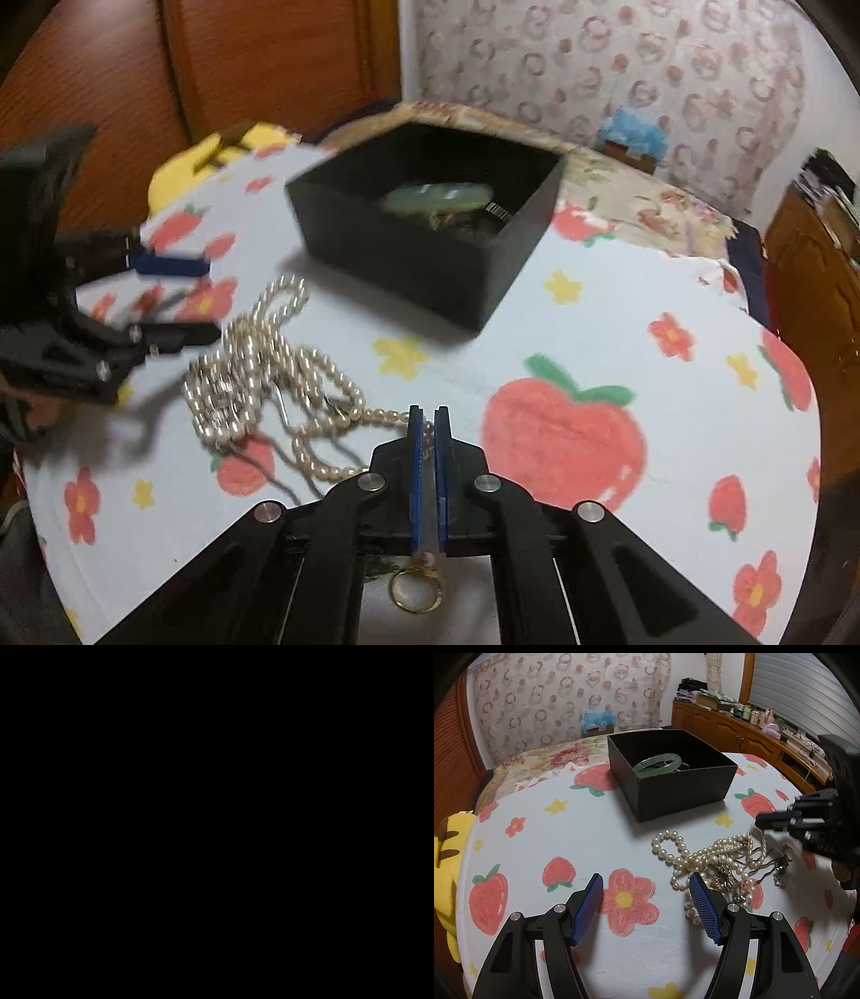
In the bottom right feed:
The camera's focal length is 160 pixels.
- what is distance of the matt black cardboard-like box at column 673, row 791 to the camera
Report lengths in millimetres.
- Roughly 155 mm
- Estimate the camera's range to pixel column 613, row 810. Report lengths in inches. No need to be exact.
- Roughly 7 in
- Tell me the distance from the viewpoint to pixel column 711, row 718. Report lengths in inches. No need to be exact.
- Roughly 49 in
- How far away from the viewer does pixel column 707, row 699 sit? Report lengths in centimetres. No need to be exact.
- Roughly 116 cm
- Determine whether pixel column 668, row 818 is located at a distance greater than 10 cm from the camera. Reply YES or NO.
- YES
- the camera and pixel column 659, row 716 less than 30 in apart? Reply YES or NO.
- NO
